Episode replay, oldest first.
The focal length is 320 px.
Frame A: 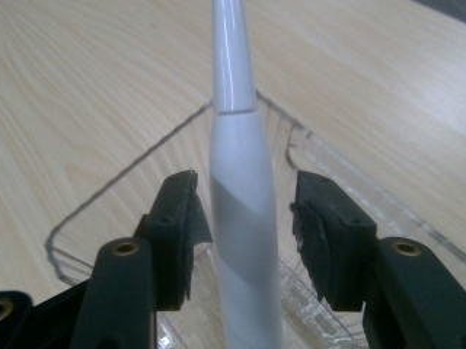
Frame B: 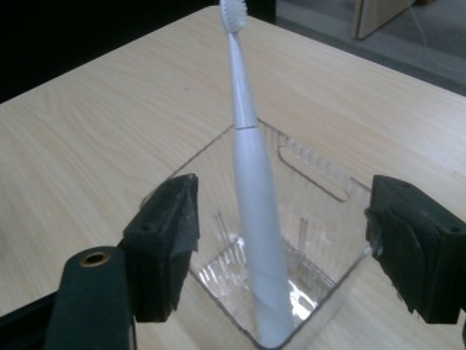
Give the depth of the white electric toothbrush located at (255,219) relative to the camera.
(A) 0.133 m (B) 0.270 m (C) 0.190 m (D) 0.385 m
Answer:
C
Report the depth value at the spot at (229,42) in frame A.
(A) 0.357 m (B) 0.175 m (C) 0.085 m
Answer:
C
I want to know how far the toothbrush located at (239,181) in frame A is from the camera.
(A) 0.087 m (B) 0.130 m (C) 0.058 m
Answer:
A
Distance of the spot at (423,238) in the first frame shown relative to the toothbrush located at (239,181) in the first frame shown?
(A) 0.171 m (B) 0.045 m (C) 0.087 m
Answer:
A
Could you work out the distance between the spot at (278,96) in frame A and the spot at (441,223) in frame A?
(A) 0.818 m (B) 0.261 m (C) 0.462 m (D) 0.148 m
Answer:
D
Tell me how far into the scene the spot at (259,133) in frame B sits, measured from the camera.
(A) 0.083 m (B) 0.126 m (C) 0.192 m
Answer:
C
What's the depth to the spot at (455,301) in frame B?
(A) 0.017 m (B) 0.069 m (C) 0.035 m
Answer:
B
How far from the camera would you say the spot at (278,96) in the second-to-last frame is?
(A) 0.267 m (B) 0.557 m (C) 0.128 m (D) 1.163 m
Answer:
A
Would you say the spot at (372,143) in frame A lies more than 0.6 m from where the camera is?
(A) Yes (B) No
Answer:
B
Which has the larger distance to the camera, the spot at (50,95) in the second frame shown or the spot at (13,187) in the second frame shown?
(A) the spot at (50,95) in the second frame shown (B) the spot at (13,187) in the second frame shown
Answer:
A
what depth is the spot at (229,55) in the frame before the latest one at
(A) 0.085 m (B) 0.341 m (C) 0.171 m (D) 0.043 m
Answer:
A
